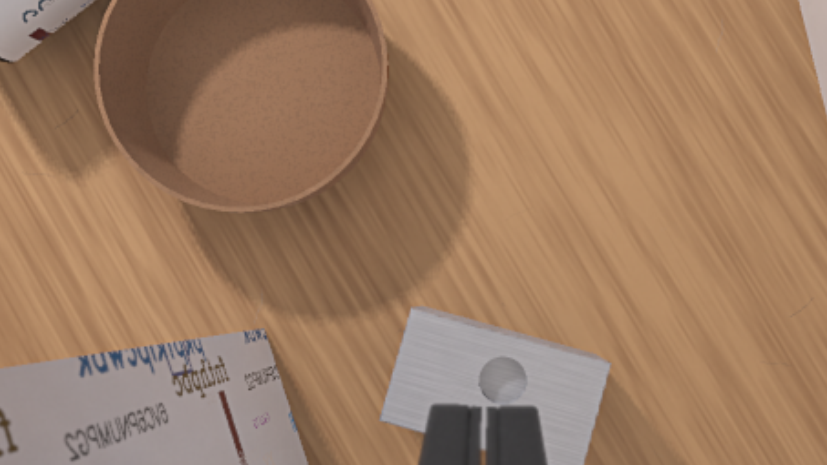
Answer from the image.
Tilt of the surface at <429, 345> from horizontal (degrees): 0
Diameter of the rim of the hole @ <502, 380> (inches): 0.6
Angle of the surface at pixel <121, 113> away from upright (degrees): 7
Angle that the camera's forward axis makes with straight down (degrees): 7
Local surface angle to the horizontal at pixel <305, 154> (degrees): 0
